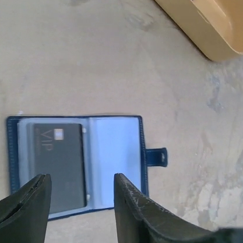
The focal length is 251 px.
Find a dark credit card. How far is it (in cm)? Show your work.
Location: (57, 164)
Opposite edges: (54, 124), (59, 212)
Size in the image = √((59 - 54)² + (212 - 124)²) = 88 px
Actual size ≈ 8.4 cm
Depth = focal length · actual size / size in the image = 251 · 8.4 / 88 = 24.0 cm
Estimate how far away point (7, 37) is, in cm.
24.3
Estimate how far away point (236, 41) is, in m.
0.38
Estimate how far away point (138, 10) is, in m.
0.32
